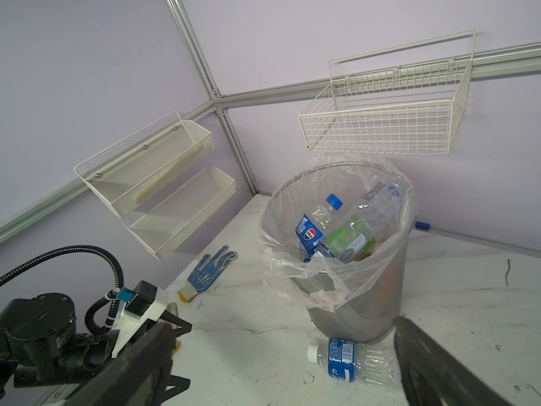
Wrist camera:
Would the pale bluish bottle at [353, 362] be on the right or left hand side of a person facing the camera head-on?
left

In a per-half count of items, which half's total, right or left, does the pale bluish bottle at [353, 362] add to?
right

